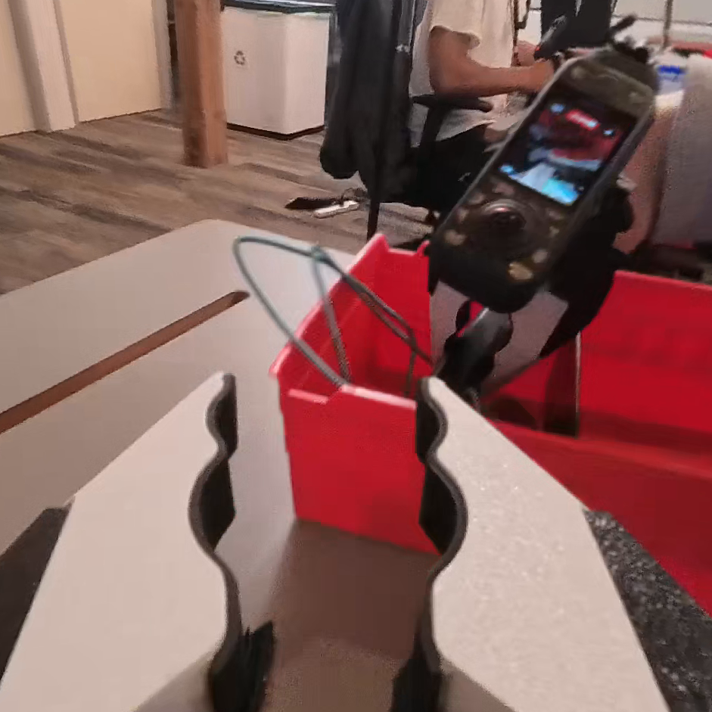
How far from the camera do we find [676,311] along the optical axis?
16.67 inches

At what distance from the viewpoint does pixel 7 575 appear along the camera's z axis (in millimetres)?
75

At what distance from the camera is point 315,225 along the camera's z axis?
3000 millimetres

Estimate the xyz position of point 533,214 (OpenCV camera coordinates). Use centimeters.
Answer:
(6.6, -5.0, 24.4)

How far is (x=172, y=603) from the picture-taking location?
7.2 centimetres

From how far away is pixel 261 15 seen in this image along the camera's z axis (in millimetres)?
4242

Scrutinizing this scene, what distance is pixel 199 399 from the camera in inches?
4.68

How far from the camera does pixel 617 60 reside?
0.275 metres

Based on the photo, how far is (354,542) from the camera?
329 millimetres

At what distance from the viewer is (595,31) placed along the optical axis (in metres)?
4.138
